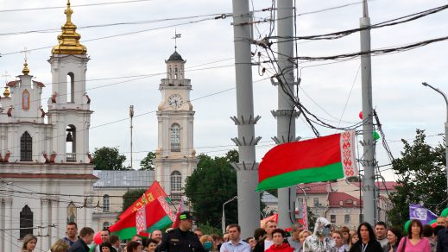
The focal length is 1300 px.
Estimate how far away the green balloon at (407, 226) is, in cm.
1998.4
